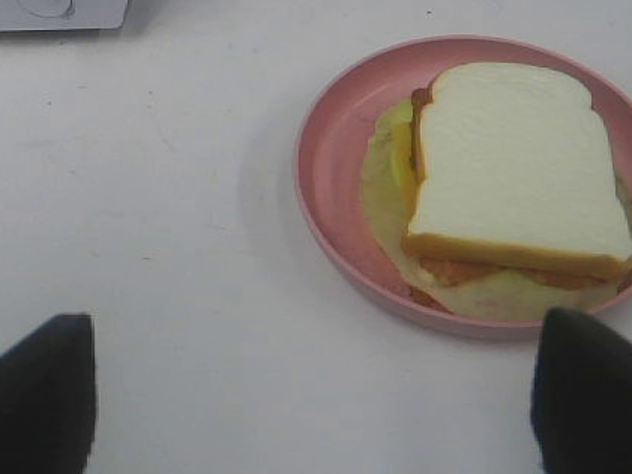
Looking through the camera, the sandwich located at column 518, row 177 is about 15.0in away.
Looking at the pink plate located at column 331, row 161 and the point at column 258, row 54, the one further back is the point at column 258, row 54.
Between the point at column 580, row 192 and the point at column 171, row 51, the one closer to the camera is the point at column 580, row 192.
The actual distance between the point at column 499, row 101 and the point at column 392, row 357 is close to 6.0in.
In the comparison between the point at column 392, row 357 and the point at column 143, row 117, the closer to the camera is the point at column 392, row 357.
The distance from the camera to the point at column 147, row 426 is 14.3in.
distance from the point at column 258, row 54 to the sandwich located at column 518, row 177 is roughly 8.5in
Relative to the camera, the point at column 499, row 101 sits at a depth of 16.2in.
